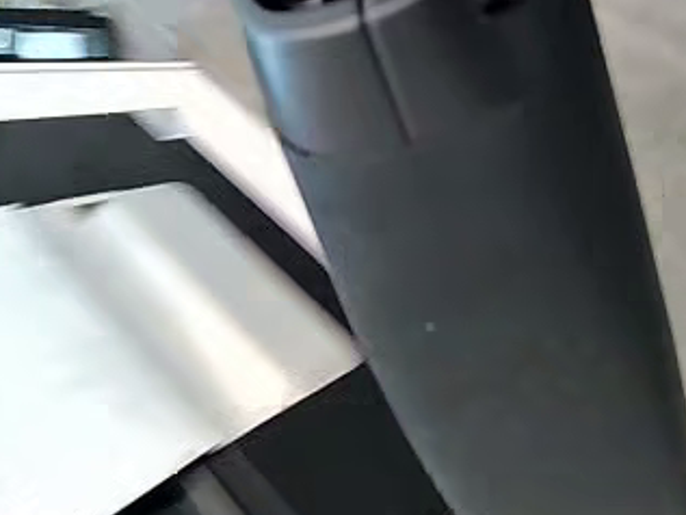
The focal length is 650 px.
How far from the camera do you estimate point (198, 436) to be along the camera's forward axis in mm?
604

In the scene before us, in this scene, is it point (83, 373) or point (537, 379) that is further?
point (83, 373)

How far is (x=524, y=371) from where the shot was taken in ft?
0.228

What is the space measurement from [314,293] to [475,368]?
2.398 feet

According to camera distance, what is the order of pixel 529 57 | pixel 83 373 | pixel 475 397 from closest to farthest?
pixel 529 57 < pixel 475 397 < pixel 83 373

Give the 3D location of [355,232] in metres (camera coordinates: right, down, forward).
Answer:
(0.001, -0.003, 0.066)

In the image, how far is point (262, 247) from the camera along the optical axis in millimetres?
824

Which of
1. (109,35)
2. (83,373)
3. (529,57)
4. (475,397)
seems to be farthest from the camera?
(109,35)

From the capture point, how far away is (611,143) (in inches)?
2.35

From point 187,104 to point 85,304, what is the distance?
33.5cm

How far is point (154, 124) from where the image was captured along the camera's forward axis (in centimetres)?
86.8

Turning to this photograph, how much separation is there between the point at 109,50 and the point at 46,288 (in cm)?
45.2

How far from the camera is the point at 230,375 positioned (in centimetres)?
67.8

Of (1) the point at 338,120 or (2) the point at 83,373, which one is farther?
(2) the point at 83,373

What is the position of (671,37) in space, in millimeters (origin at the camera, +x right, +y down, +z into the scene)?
(303, -201, 560)

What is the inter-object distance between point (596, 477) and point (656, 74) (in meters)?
0.593

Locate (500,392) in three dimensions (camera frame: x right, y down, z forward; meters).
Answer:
(0.017, 0.014, 0.072)

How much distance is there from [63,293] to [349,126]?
638 millimetres

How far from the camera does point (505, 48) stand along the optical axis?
0.166ft

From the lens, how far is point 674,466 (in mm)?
78

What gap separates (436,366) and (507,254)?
17mm

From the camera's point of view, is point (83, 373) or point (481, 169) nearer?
point (481, 169)

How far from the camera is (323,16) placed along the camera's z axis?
5.2 cm
